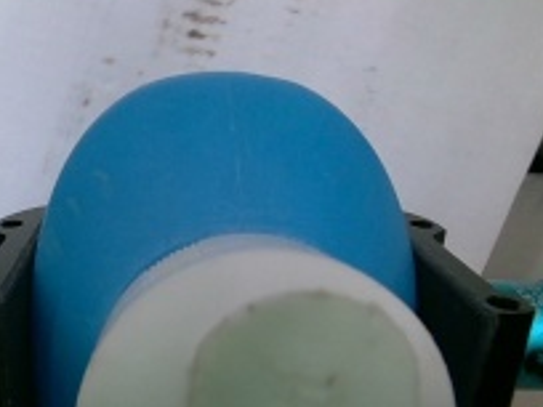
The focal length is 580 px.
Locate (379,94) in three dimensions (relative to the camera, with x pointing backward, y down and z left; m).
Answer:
(-0.410, -0.072, -0.069)

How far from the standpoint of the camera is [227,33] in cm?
39.6

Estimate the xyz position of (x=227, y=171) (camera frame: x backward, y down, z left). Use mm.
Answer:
(-85, -5, 7)

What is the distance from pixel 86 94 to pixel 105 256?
33.3 centimetres

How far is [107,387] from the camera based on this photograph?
0.188ft

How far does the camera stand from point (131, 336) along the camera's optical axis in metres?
0.059

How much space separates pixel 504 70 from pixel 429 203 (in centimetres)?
9.8

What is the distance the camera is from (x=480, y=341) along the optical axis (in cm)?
8.3

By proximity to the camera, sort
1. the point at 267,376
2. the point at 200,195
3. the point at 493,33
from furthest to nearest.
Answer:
the point at 493,33
the point at 200,195
the point at 267,376

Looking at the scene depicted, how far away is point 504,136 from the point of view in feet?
1.386

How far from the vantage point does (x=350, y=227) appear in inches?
3.49

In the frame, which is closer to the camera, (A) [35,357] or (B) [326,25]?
(A) [35,357]

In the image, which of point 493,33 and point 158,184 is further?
point 493,33

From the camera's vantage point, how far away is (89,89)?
0.385 meters

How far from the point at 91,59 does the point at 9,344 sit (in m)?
0.344

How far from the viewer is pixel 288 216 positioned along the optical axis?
0.273ft

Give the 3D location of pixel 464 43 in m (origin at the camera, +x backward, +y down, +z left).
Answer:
(-0.416, -0.104, -0.123)

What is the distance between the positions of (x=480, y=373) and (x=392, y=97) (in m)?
0.345

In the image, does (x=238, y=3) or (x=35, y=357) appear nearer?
(x=35, y=357)

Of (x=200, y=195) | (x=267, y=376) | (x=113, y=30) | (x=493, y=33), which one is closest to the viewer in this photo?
(x=267, y=376)

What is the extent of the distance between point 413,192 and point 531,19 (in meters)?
0.133

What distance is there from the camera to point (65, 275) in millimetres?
82
